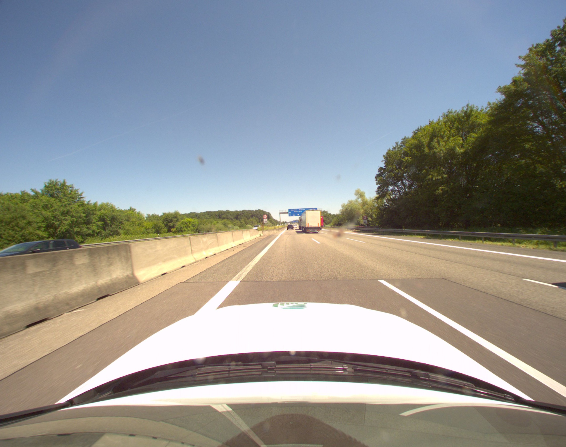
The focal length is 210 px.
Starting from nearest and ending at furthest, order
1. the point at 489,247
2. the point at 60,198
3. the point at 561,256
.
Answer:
the point at 561,256 → the point at 489,247 → the point at 60,198

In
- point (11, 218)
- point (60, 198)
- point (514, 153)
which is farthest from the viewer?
point (60, 198)

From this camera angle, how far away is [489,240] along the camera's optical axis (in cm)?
1594

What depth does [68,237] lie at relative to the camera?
132ft

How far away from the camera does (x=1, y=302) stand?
3.24 meters

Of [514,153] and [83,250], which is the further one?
[514,153]

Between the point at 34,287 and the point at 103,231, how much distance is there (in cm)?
5832

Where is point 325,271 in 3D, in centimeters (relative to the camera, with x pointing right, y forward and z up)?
(126, 689, -159)

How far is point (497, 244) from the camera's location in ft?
43.5

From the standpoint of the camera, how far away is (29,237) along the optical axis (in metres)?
31.7

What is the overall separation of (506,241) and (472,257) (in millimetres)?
9837

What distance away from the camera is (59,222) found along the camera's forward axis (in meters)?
38.7

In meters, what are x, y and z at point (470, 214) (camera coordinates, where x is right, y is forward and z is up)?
(17.86, 20.57, 0.78)

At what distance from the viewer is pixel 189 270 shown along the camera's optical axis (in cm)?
750

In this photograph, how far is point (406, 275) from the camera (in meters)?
6.19

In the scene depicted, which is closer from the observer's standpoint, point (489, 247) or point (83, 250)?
point (83, 250)

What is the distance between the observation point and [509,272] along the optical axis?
6268mm

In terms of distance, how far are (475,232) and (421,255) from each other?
13.7 m

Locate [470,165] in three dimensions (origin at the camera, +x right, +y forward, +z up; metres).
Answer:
(21.67, 25.02, 6.58)

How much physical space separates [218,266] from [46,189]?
54.2m

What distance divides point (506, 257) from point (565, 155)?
14416 millimetres

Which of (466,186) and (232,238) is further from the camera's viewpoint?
(466,186)

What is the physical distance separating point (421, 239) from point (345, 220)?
49.1 metres
